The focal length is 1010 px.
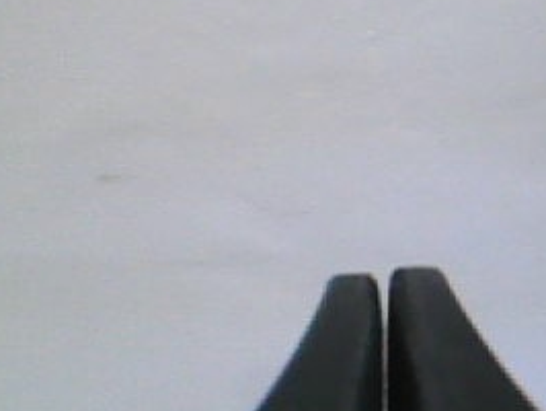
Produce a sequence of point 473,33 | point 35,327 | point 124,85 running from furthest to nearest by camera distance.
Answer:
point 35,327
point 124,85
point 473,33

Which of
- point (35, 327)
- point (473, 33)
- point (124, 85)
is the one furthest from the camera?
point (35, 327)

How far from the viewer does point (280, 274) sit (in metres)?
0.963

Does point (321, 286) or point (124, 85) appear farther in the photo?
point (321, 286)

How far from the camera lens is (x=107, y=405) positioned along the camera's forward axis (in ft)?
3.530

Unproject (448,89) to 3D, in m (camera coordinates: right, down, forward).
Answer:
(0.148, -0.097, 0.844)

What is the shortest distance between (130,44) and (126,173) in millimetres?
125

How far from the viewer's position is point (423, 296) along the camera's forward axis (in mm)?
113

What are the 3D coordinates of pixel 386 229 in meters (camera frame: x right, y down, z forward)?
(0.103, 0.022, 0.921)

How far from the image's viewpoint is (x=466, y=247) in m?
0.917

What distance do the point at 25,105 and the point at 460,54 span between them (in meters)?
0.383

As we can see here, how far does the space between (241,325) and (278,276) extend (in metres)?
0.069

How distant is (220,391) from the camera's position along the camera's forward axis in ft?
3.427

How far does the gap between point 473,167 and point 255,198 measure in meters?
0.197

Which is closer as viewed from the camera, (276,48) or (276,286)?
(276,48)

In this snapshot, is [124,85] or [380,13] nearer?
[380,13]

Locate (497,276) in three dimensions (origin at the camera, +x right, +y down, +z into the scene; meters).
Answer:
(0.205, 0.065, 0.927)

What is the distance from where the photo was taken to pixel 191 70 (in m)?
0.875

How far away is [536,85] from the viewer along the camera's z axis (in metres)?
0.829

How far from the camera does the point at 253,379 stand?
3.381 ft

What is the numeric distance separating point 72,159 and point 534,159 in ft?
1.342

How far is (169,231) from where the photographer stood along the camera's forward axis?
3.144 feet

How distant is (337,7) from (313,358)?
0.750m
